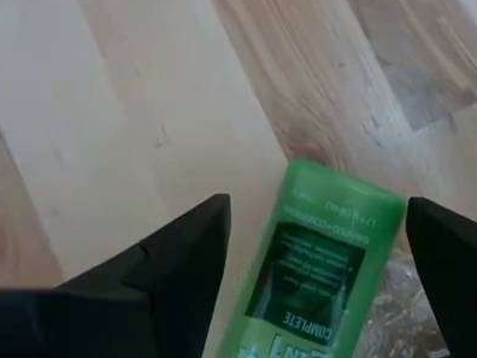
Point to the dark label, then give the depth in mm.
column 316, row 264, 105 mm

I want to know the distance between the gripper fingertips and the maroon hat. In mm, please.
I don't see a maroon hat.

